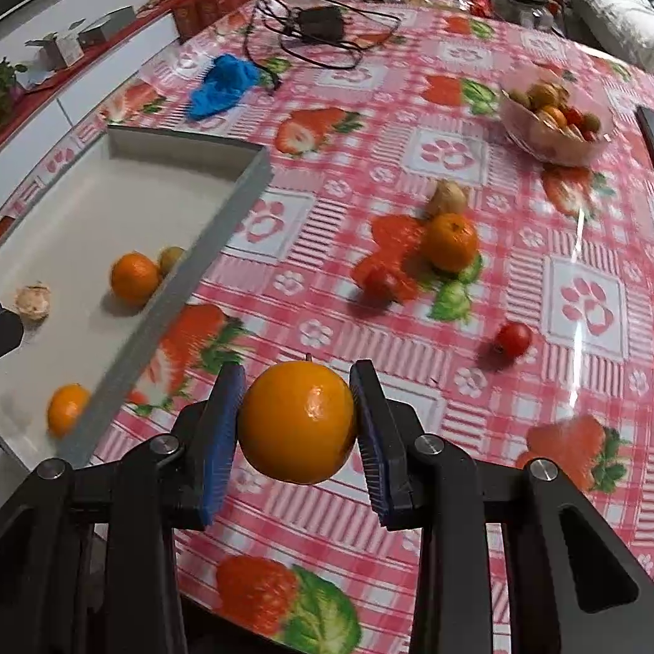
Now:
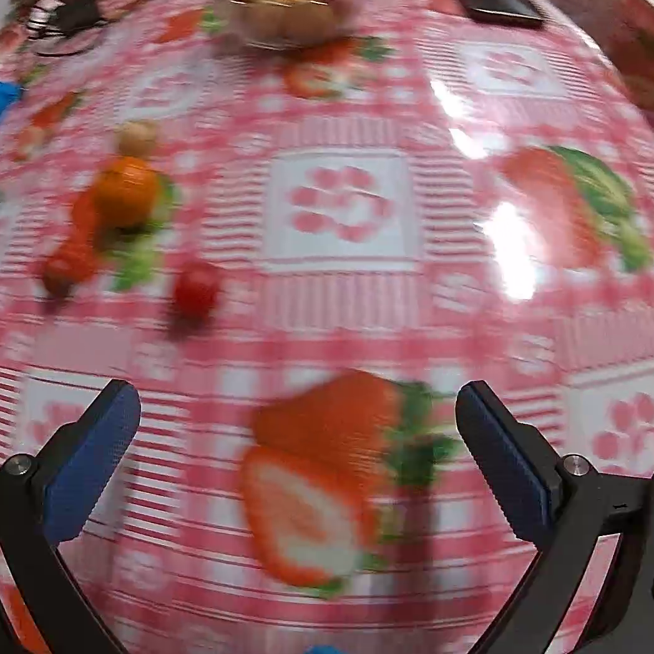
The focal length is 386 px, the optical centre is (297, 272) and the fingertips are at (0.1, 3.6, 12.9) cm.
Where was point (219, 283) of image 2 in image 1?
[529, 340]
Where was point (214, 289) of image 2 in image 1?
[530, 343]
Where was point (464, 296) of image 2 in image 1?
[641, 385]
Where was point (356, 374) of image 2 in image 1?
[588, 417]
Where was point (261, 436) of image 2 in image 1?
[532, 446]
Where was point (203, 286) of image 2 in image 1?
[525, 339]
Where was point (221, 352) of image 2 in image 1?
[514, 385]
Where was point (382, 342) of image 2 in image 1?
[603, 401]
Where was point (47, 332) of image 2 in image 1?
[356, 332]
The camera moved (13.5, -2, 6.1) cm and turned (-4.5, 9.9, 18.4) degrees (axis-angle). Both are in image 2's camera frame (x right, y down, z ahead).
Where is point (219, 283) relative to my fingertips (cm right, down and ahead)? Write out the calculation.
Match in image 1: (529, 340)
Lens distortion: too large to triangulate
Estimated depth: about 15.1 cm
Right of the camera = (x - centre x) * depth / focal length = (219 - 297) * 15.1 / 386 = -3.1 cm
Down from the camera = (y - centre y) * depth / focal length = (283 - 272) * 15.1 / 386 = 0.4 cm
From the fingertips = (right, down, depth) - fingertips = (-3.1, 0.4, 15.1) - (0.1, 3.6, 12.9) = (-3.2, -3.2, 2.2) cm
Is that point where the fingertips would close? no
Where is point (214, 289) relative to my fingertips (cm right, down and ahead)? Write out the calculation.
Match in image 1: (530, 343)
Lens distortion: too large to triangulate
Estimated depth: about 14.9 cm
Right of the camera = (x - centre x) * depth / focal length = (214 - 297) * 14.9 / 386 = -3.2 cm
Down from the camera = (y - centre y) * depth / focal length = (289 - 272) * 14.9 / 386 = 0.7 cm
From the fingertips = (right, down, depth) - fingertips = (-3.2, 0.7, 14.9) - (0.1, 3.6, 12.9) = (-3.3, -2.9, 2.0) cm
Is that point where the fingertips would close? no
